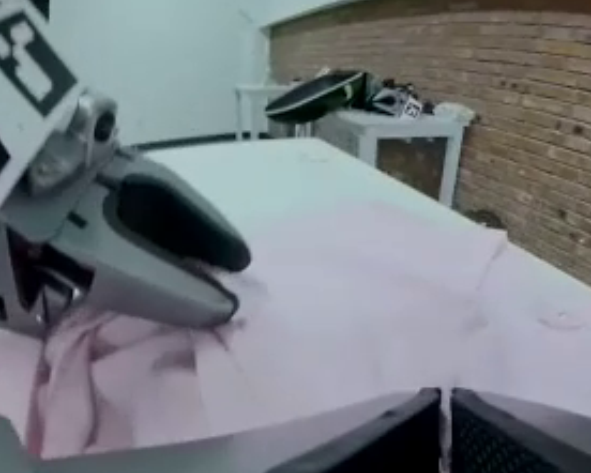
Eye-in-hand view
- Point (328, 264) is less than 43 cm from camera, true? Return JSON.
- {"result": true}
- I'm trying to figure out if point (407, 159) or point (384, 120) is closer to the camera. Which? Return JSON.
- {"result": "point (384, 120)"}
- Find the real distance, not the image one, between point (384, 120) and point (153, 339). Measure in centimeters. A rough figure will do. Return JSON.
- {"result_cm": 119}
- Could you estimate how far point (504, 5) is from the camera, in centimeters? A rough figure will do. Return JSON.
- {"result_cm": 100}
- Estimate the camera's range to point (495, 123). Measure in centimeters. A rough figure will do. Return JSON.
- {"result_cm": 118}
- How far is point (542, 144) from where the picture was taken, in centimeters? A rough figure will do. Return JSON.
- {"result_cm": 98}
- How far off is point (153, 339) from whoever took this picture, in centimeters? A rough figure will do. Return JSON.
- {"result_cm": 22}
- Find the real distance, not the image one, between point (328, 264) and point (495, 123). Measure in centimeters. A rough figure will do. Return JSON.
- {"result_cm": 132}
